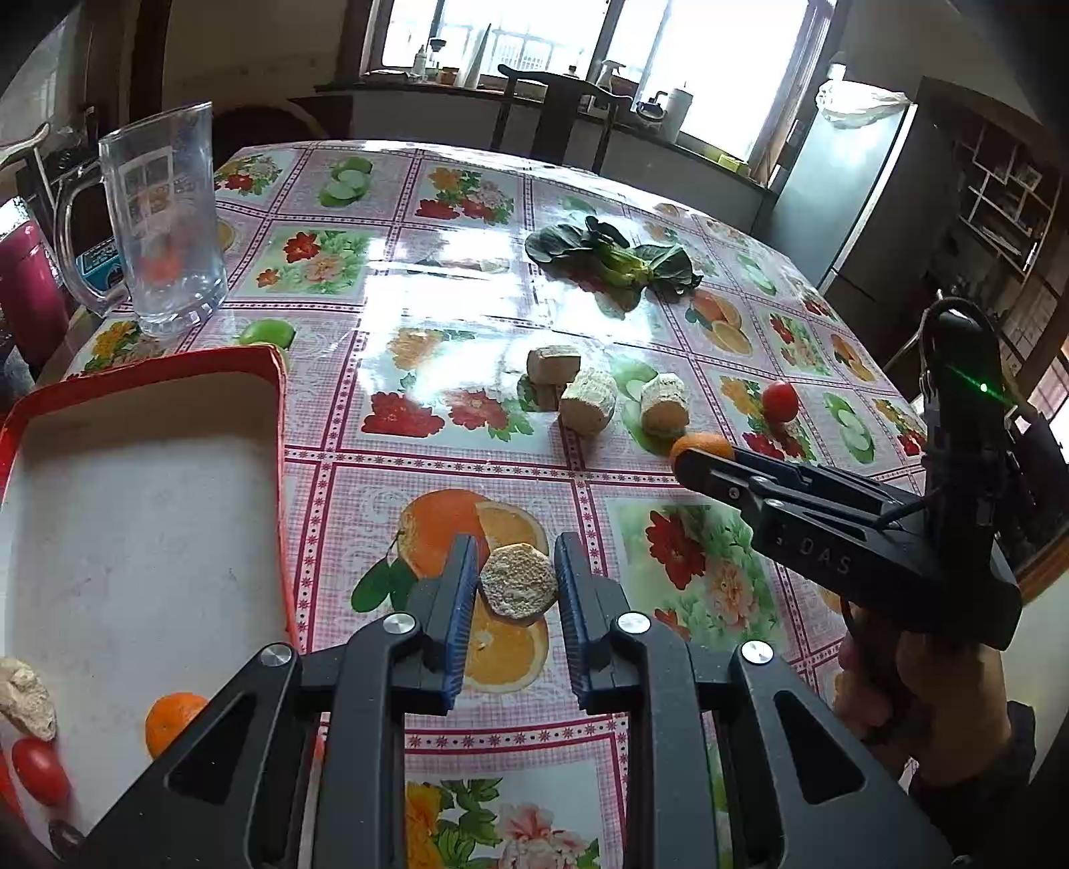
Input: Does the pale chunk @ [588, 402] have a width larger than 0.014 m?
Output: yes
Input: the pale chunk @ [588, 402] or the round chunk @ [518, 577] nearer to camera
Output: the round chunk
